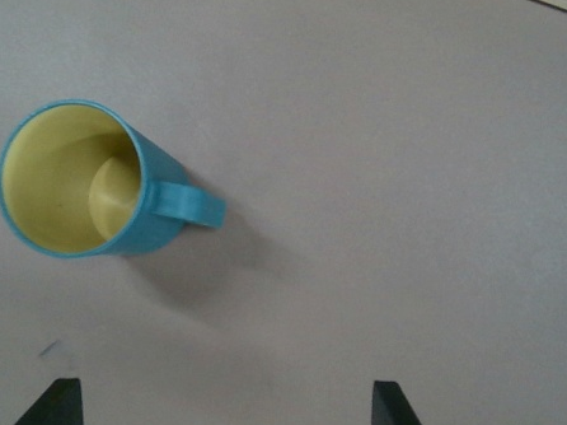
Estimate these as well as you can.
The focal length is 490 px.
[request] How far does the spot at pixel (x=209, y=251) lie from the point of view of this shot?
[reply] The depth is 13.2 inches.
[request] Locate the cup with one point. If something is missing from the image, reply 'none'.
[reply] (x=90, y=180)
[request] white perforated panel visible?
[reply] no
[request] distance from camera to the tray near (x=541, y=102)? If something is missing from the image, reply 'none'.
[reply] none
